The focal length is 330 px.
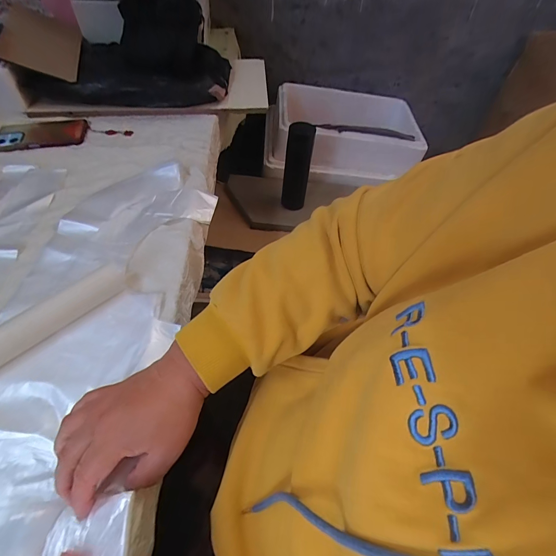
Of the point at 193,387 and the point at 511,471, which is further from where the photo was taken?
the point at 193,387

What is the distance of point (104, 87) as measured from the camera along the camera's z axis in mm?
617

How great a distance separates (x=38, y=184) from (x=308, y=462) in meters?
0.575

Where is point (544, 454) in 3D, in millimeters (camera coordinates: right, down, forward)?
(112, 74, 142)

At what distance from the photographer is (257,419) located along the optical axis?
0.354 meters

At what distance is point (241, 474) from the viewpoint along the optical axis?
0.331m

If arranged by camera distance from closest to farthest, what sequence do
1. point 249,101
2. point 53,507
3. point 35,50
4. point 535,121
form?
point 535,121
point 53,507
point 35,50
point 249,101

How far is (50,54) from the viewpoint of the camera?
69.3cm

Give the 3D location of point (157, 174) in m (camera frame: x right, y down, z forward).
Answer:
(-0.199, -0.171, 0.539)

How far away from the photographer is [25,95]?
2.044ft

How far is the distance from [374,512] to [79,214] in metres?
0.519

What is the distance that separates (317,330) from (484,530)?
0.650 ft

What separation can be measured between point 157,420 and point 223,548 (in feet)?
0.468

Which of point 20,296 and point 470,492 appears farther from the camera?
point 20,296

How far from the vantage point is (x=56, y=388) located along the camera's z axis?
0.352 m

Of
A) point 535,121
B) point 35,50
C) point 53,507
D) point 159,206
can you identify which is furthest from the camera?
point 35,50

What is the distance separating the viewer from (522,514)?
5.31 inches

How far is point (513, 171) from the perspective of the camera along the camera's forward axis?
187mm

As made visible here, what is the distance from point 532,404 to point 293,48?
104.6 cm

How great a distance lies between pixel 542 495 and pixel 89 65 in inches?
36.06

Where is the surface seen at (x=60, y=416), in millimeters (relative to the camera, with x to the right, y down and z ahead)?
(-226, 143, 339)

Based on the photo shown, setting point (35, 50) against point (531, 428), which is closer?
point (531, 428)

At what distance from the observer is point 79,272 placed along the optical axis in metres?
0.431
